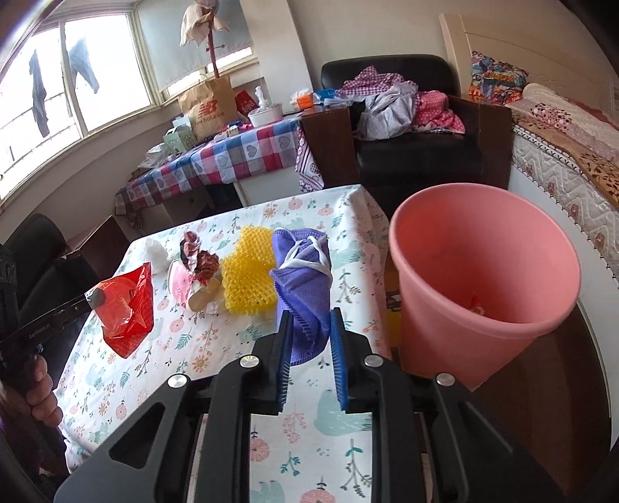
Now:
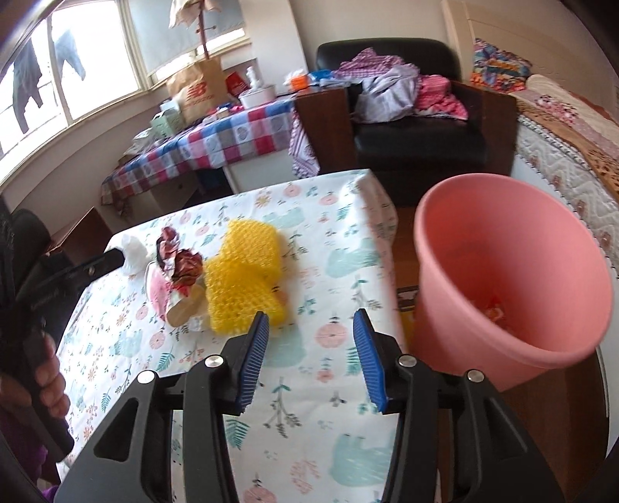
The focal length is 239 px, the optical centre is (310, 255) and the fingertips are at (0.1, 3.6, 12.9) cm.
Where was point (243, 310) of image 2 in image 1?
[252, 295]
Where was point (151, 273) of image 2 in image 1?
[175, 269]
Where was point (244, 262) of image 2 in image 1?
[253, 259]
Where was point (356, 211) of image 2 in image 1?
[347, 220]
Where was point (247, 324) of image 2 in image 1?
[255, 306]
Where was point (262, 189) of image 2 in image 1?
[269, 202]
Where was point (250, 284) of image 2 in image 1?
[257, 276]
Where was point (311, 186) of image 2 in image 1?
[311, 200]
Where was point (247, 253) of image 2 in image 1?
[256, 252]
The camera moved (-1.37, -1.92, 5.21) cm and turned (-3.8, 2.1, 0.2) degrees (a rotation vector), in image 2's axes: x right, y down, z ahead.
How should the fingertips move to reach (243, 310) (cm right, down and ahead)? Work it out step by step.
Same point in image 1: (252, 295)
Lens distortion: small
Without the rotation = (252, 295) rotated by (3.8, -2.1, -0.2) degrees = (243, 279)
Disparity in y = 279 - 310 = -31 px
Pixels from centre = 279 - 255 = 24 px
Depth = (focal length * move down - pixels from centre * move ahead) / disparity = (239 * (-1.92) - 24 * 5.21) / (-31) = (-458.88 - 125.04) / (-31) = -583.92 / (-31) = 18.8 cm
Right of the camera ≈ -5.5 cm
Down from the camera ≈ 4.5 cm
From the fingertips = (right, down, depth) - fingertips = (-5.5, 4.5, 18.8) - (0.1, 3.6, 12.9) = (-5.6, 0.9, 5.9) cm
Would the fingertips close on that exact spot? no
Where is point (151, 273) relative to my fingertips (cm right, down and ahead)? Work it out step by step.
Same point in image 1: (175, 269)
Lens distortion: too large to triangulate
Estimated depth ≈ 21.8 cm
Right of the camera ≈ -17.3 cm
Down from the camera ≈ 2.0 cm
From the fingertips = (right, down, depth) - fingertips = (-17.3, 2.0, 21.8) - (0.1, 3.6, 12.9) = (-17.4, -1.6, 8.9) cm
Would the fingertips close on that exact spot? no
